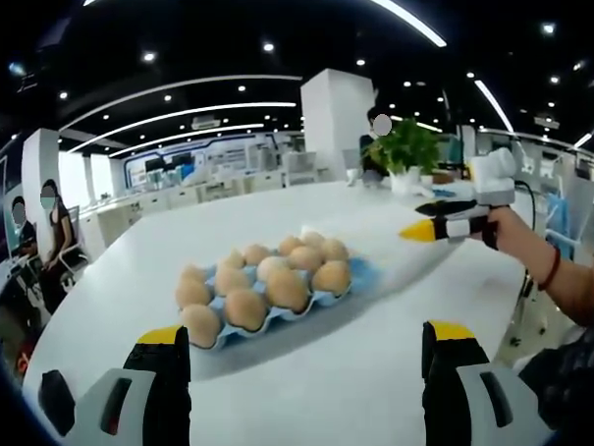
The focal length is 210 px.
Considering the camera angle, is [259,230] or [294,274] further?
[259,230]

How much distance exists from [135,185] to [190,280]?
6874mm

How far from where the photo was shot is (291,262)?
252 millimetres

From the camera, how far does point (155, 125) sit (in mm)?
4597

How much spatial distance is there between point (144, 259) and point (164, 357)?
46.3cm

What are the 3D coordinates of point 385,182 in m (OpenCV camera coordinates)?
(0.510, -0.239, 1.120)

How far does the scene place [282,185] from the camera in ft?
10.025

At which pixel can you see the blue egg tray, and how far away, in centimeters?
(357, 276), 24.4 centimeters

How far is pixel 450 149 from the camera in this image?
1580 mm

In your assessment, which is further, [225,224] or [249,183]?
[249,183]

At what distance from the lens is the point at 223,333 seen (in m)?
0.159

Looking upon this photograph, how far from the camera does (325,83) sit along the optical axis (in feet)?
10.434

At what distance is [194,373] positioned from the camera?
14.1cm

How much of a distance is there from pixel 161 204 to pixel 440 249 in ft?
9.431

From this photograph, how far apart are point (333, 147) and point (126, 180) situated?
237.59 inches

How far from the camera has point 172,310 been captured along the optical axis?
234 millimetres

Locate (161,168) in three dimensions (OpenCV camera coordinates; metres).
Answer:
(-3.813, -1.556, 4.841)
